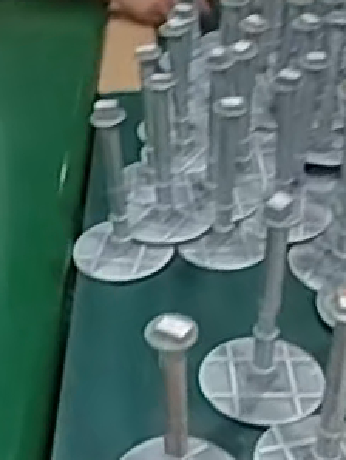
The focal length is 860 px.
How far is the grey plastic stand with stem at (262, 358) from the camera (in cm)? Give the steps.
Endpoints: (270, 196), (308, 416)
Real size ≈ 16.3 cm
Size in pixels = √((308 − 270)² + (416 − 196)²) = 223 px
Distance from the camera = focal length × real size ÷ size in pixels = 860 × 16.3 ÷ 223 = 62.9 cm
